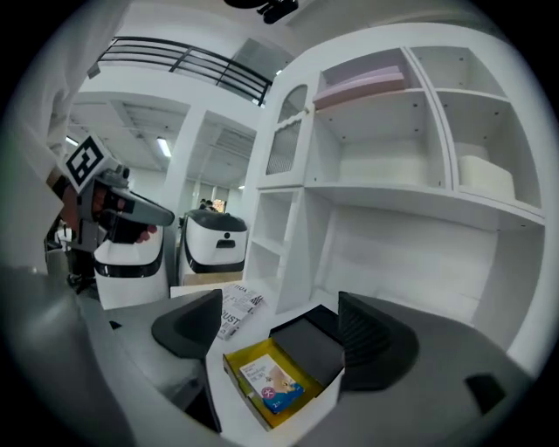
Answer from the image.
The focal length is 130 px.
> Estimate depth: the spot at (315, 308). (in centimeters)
I'd estimate 43.1 centimeters.
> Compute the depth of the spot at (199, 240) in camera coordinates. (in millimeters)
906 millimeters, roughly.
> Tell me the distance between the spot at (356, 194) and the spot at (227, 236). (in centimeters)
~96.2 centimeters
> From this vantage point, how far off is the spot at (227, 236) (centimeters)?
Approximately 103.1 centimeters.
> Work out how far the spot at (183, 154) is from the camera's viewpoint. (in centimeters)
About 123.2 centimeters.
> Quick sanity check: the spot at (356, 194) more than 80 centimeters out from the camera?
No
